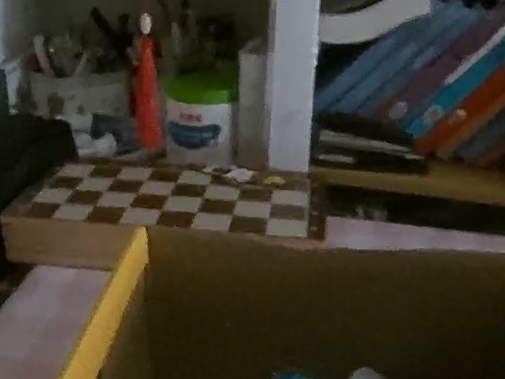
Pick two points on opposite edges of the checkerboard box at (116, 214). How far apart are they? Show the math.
Actual size ≈ 28.5 cm
Opposite edges: (3, 214), (325, 214)
Apparent size = 325 - 3 = 322 px
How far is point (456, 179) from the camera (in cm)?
66.9
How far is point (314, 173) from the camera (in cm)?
65.6
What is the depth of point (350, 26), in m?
0.602
